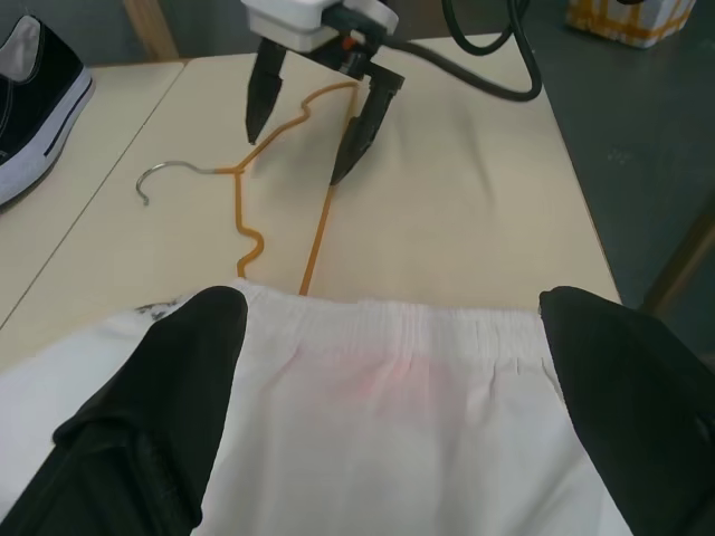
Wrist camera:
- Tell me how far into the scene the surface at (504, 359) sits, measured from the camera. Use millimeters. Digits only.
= 208
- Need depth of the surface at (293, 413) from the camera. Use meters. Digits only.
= 0.206
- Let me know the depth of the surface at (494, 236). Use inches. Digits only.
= 10.9
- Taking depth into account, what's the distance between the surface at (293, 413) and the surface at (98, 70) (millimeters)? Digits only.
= 496
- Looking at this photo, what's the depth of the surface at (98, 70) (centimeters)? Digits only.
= 50.0
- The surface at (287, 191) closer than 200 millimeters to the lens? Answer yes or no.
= no
